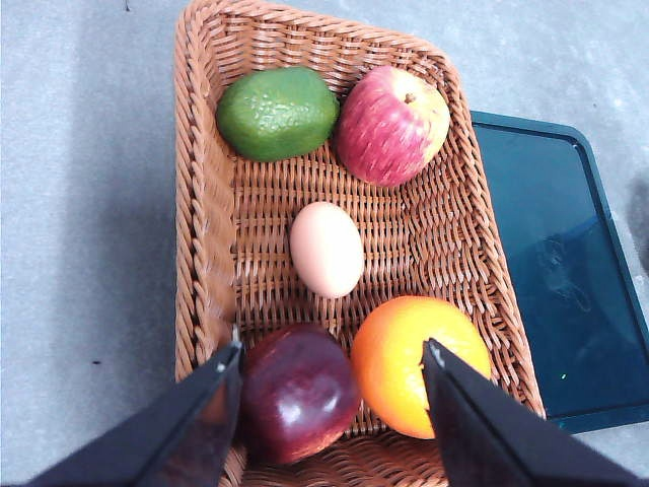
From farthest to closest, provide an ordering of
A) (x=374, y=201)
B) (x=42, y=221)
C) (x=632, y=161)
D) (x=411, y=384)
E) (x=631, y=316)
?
(x=632, y=161), (x=631, y=316), (x=374, y=201), (x=42, y=221), (x=411, y=384)

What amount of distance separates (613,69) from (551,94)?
0.130 metres

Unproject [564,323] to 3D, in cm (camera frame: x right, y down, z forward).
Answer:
(18.3, 6.5, 37.4)

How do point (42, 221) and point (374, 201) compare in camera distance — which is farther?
point (374, 201)

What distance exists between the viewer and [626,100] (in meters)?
0.530

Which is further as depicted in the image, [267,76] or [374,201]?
[374,201]

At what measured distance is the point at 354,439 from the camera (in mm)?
271

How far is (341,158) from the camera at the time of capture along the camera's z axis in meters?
0.321

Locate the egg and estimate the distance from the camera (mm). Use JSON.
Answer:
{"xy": [327, 249], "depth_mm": 269}

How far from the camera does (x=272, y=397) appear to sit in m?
0.209

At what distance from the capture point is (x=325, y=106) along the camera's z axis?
0.290 meters

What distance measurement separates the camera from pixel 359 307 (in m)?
0.305

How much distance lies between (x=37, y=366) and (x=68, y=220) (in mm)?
83

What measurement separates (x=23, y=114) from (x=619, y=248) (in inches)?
18.94

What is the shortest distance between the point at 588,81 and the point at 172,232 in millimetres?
478

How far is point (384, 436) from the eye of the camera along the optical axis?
0.277 m

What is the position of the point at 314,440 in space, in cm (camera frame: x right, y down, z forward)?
(-1.1, 9.2, 21.6)

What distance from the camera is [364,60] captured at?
33.3 centimetres
